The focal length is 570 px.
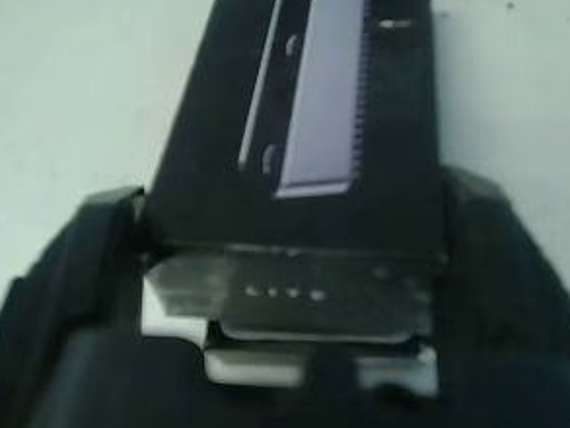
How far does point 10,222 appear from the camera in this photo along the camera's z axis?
0.531 feet

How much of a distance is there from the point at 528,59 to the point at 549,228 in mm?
56

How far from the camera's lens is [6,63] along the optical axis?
18.7 cm

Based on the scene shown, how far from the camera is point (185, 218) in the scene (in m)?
0.102

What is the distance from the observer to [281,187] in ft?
0.344

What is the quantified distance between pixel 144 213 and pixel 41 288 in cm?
2.8

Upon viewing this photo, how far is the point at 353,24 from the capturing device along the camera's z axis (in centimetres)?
13.4

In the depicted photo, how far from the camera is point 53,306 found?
76mm

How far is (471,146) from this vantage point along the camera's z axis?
6.41 inches

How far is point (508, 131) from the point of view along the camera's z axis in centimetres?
16.4

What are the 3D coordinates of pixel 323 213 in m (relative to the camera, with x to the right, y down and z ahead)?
(0.007, 0.000, 0.101)

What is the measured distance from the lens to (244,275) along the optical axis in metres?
0.102

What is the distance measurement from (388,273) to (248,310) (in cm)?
2.8

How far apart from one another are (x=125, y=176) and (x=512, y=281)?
0.387 ft

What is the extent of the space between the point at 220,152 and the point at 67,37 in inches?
4.26

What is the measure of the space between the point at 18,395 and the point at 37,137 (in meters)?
0.125

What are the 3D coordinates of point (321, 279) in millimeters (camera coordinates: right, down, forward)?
(6, 11, 100)

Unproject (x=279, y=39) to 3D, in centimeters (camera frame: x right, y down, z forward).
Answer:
(-0.1, -4.0, 13.3)
